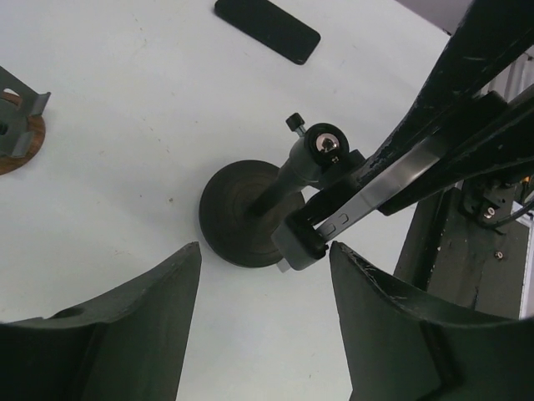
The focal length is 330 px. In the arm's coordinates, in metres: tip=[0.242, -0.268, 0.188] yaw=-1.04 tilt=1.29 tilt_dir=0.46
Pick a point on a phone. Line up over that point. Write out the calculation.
Phone: at (264, 21)
Spot straight below the gripper: (224, 294)
Error right in the image: about 0.037 m
Error up in the image: about 0.370 m
Image right, in the arm's axes = (cos(yaw), sin(yaw)) = (cos(-1.04), sin(-1.04)) = (0.506, -0.862)
Image up, in the arm's axes = (-sin(yaw), cos(yaw)) = (0.862, 0.506)
Move = error right * image right + error up * image up = 0.037 * (0.506, -0.862) + 0.370 * (0.862, 0.506) = (0.338, 0.155) m
Target = tip + move = (0.242, -0.268) + (0.338, 0.155) = (0.580, -0.113) m
Distance to move = sqrt(0.338^2 + 0.155^2) = 0.372 m
Lined up before the move (within 0.02 m)? 0.372 >= 0.02, so no
